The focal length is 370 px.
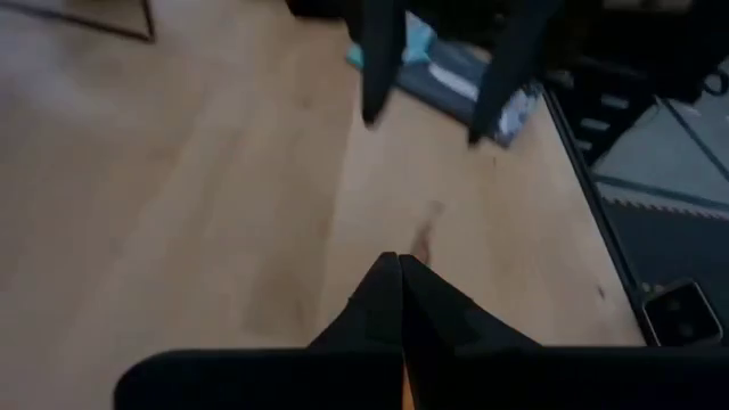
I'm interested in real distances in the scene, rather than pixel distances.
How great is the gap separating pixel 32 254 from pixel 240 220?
11.8cm

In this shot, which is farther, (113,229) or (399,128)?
(399,128)

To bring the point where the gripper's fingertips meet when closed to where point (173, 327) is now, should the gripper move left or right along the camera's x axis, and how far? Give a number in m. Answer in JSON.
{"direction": "left", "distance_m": 0.119}

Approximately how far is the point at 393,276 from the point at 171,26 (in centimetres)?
43.8

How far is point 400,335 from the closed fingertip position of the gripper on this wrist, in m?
0.046

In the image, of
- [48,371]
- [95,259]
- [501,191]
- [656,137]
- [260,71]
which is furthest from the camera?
[656,137]

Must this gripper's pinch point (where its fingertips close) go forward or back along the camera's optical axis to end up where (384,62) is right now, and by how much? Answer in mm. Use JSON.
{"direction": "forward", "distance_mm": 19}

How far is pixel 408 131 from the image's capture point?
0.372 metres

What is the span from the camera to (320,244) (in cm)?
26.3

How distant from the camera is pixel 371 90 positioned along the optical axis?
5.02 inches

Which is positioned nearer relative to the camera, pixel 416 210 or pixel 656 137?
pixel 416 210

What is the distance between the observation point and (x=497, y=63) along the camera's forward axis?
0.389 feet

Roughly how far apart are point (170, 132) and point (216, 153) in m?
0.043

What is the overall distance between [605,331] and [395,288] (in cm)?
26.4

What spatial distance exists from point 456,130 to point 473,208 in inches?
4.34

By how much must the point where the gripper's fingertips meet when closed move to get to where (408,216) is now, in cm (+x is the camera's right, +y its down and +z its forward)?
(2.3, -1.3, 18.9)

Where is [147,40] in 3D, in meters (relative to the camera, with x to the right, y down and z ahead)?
(-0.225, -0.172, 0.373)

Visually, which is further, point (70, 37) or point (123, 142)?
point (70, 37)

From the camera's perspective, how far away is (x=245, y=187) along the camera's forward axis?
281mm

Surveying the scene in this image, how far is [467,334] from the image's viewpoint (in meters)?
0.061

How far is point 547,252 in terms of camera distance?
0.309 m

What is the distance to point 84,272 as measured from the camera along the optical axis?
0.699ft

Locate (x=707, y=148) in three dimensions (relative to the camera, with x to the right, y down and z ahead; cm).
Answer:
(213.8, -37.9, 229.2)

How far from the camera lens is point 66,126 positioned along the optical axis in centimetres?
27.9

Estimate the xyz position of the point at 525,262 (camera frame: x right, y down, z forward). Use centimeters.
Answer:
(12.7, 4.3, 29.6)

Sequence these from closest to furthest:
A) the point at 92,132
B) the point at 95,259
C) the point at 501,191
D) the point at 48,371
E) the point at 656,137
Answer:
the point at 48,371
the point at 95,259
the point at 92,132
the point at 501,191
the point at 656,137

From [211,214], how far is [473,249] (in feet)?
0.650
